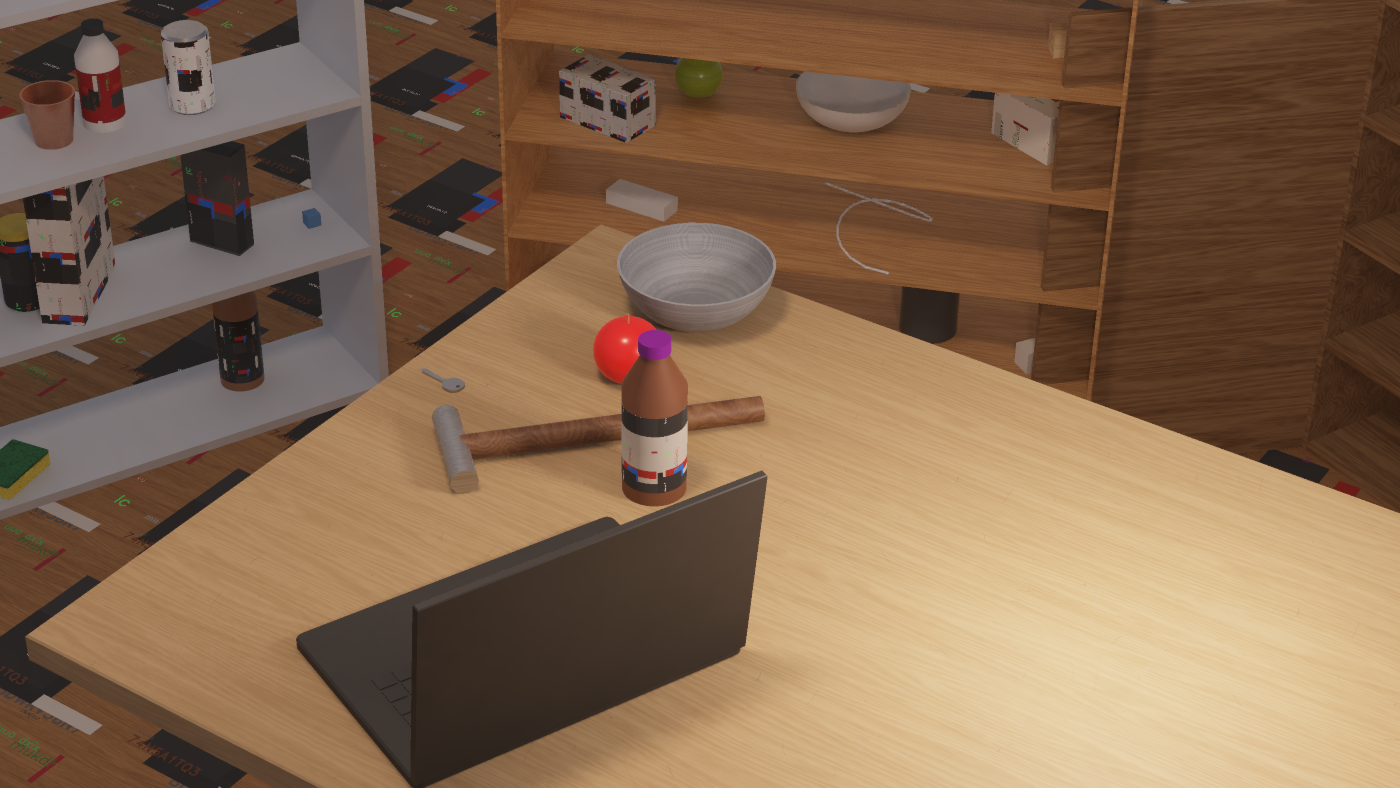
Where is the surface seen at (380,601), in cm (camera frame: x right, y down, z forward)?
(-28.1, 18.3, 228.1)

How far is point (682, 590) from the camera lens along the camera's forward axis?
2.12 m

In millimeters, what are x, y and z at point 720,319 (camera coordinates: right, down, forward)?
(21, -75, 2598)

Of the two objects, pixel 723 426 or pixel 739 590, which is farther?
pixel 723 426

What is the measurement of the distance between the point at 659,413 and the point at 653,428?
0.056ft

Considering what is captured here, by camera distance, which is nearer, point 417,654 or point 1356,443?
point 417,654

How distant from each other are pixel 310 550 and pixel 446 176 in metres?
2.36

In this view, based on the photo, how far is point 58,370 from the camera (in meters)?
4.11

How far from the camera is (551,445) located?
2461 millimetres

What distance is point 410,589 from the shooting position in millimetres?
2296

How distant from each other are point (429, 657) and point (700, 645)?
0.940 feet

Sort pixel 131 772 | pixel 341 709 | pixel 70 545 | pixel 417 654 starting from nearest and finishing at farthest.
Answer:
pixel 417 654, pixel 341 709, pixel 131 772, pixel 70 545

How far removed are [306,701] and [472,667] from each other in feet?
0.70

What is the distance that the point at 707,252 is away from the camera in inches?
106.84

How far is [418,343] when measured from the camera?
4187mm

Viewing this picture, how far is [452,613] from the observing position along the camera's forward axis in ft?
6.47

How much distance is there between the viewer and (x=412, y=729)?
203.9 cm
